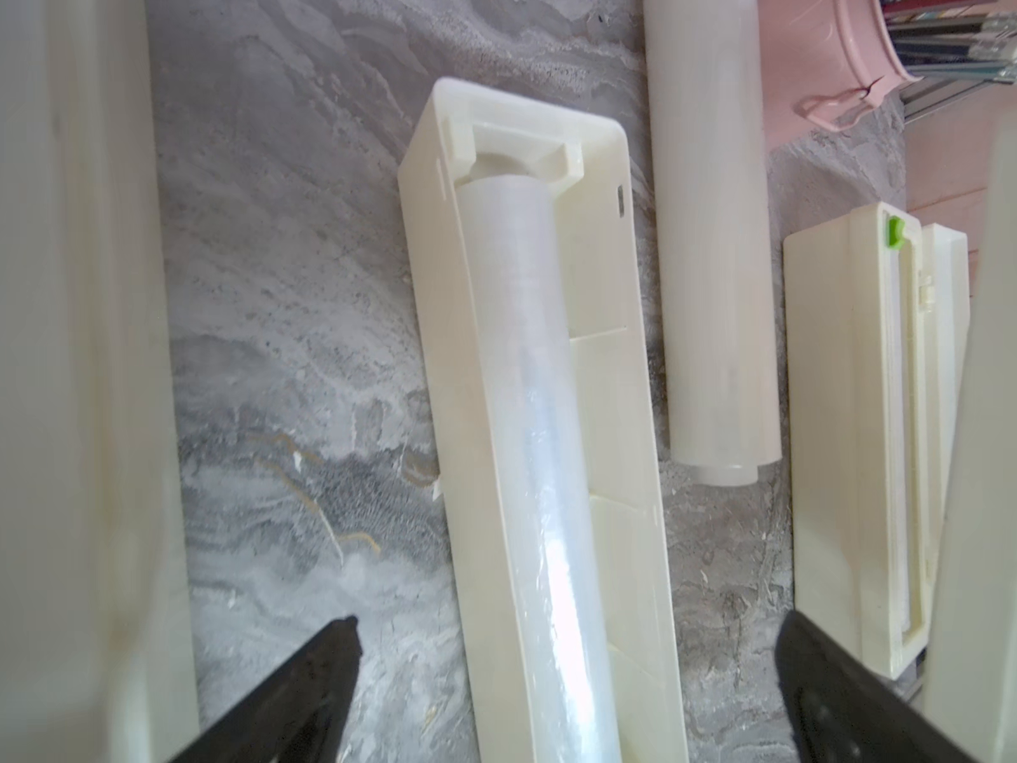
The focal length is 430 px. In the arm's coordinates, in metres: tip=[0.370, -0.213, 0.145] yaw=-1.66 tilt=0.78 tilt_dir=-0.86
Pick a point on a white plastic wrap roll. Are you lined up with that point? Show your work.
White plastic wrap roll: at (705, 59)
Where the gripper would land if it went straight down: (410, 519)
Error right in the picture: about 0.143 m
Error up in the picture: about 0.237 m
Picture right, in the arm's axes = (cos(yaw), sin(yaw)) = (cos(-1.66), sin(-1.66)) = (-0.089, -0.996)
Picture up, in the arm's axes = (-sin(yaw), cos(yaw)) = (0.996, -0.089)
Move = error right * picture right + error up * picture up = 0.143 * (-0.089, -0.996) + 0.237 * (0.996, -0.089) = (0.223, -0.164) m
New position = tip + move = (0.370, -0.213) + (0.223, -0.164) = (0.593, -0.377) m
Length of the move = sqrt(0.223^2 + (-0.164)^2) = 0.277 m
Lined up (within 0.02 m)? 0.277 >= 0.02, so no
